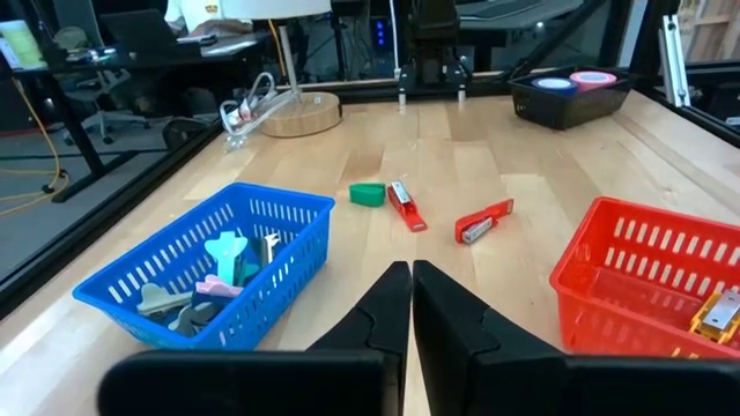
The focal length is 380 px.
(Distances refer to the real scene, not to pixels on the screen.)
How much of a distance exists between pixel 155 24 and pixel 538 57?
2126mm

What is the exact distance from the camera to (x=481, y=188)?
0.418m

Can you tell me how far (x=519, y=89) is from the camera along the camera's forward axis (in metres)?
0.568

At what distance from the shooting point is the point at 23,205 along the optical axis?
2293mm

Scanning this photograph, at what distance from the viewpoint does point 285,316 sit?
0.927 ft

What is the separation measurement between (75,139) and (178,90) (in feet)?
3.230

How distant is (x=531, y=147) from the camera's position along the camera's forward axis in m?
0.498

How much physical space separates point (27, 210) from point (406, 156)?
2.727 m

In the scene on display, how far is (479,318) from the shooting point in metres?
0.070

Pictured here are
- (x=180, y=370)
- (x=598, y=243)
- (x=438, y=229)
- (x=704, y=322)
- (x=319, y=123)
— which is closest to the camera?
(x=180, y=370)

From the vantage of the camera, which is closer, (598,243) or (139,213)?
(598,243)

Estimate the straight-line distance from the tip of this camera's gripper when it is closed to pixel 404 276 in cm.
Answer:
1.8

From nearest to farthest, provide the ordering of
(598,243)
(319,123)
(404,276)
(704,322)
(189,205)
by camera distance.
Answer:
(404,276) → (704,322) → (598,243) → (189,205) → (319,123)

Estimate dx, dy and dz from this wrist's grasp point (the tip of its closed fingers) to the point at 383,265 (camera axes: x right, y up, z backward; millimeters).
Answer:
(-2, -27, -214)

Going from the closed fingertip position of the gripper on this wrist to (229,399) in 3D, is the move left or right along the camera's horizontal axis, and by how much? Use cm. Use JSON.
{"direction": "left", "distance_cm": 2.4}

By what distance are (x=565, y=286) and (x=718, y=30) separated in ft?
13.517

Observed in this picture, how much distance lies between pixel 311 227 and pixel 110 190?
2.693 meters

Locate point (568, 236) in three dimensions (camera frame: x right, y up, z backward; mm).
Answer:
(175, -22, -334)

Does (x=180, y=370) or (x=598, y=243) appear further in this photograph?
(x=598, y=243)

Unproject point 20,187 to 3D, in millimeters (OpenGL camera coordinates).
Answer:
(-2401, 165, -2517)

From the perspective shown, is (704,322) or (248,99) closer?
(704,322)

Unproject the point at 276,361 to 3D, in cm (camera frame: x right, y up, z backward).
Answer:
(-0.9, -1.4, -3.5)

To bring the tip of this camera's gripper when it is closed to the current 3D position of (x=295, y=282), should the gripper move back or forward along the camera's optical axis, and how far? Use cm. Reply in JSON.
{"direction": "forward", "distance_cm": 17.4}

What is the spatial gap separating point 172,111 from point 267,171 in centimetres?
348.7

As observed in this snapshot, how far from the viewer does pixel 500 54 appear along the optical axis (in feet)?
3.834

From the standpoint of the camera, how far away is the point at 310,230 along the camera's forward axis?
28.1cm

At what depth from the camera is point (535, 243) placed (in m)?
0.330
